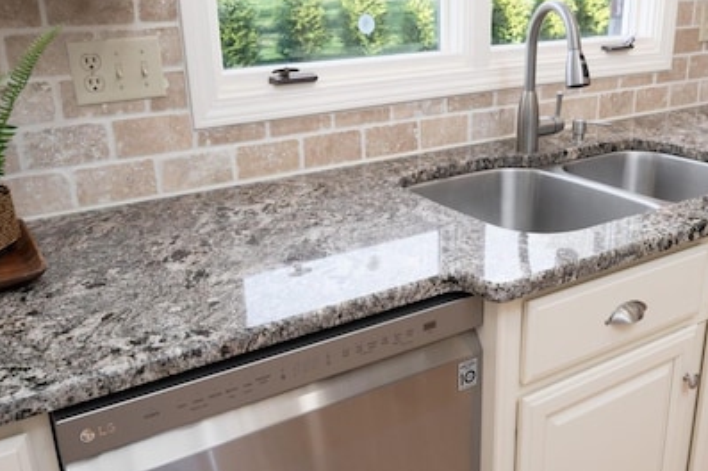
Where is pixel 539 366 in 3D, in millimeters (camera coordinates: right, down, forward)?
(313, 221, 1179)

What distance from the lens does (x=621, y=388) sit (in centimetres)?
131

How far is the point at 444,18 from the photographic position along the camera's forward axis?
5.91 feet

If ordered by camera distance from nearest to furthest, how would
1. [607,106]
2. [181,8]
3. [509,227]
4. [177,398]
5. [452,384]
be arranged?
1. [177,398]
2. [452,384]
3. [181,8]
4. [509,227]
5. [607,106]

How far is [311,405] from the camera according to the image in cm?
102

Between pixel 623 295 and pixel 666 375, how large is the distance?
10.4 inches

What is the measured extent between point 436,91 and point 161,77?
0.66 m

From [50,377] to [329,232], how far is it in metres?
0.56

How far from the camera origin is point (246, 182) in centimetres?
158

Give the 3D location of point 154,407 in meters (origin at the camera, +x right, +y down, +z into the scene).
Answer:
(-0.25, 0.21, 0.91)

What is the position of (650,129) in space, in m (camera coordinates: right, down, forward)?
(0.84, -0.30, 1.96)

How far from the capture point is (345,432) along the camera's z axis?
3.47 ft

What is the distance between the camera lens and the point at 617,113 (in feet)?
6.86

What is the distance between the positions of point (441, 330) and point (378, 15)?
93 centimetres

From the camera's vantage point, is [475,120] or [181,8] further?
[475,120]

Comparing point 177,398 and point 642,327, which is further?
point 642,327

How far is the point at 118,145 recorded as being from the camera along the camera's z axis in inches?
56.5

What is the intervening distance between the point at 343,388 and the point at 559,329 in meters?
0.39

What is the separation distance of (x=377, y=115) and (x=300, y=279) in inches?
28.0

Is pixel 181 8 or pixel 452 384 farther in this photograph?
pixel 181 8

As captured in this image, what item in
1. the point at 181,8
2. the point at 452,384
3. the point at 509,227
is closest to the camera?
the point at 452,384

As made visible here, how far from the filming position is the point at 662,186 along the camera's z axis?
1.84 m

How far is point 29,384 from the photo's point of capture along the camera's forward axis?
0.85m
